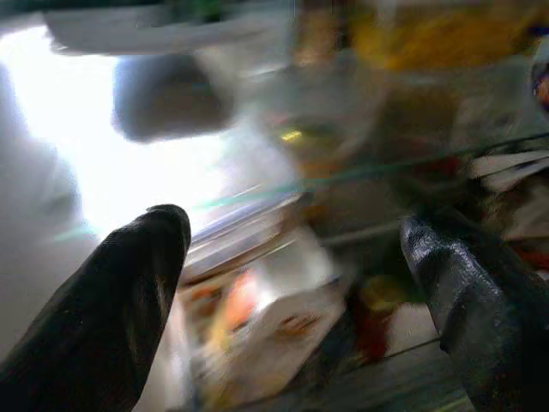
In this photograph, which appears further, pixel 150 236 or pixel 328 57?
pixel 328 57

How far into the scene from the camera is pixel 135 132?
19.1 cm

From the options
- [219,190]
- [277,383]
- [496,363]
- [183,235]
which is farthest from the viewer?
[277,383]

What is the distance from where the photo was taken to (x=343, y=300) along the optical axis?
33.0cm

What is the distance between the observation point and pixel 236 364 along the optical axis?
0.911 ft

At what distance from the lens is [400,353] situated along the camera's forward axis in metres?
0.376

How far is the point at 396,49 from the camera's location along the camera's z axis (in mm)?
301

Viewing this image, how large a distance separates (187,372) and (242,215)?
18.3cm

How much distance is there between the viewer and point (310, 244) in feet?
0.945

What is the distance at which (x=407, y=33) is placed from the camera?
293 mm

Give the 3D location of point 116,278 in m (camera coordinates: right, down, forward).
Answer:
(-0.029, 0.013, 0.064)

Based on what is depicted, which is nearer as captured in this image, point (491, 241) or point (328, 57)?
point (491, 241)

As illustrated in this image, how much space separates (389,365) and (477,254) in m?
0.365

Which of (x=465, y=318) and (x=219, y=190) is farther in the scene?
(x=219, y=190)

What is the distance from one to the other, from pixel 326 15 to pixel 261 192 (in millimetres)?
190

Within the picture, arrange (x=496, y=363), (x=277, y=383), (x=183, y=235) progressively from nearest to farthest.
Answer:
(x=496, y=363) → (x=183, y=235) → (x=277, y=383)

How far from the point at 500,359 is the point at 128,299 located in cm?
6.8

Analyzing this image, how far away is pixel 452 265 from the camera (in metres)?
0.075

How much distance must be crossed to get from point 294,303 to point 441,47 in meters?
0.253

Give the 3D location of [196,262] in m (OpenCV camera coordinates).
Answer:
(-0.053, 0.038, 0.238)

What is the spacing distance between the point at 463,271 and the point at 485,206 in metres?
0.339

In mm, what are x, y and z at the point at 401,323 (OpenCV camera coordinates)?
(126, 118, 349)

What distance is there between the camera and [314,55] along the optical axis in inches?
13.31
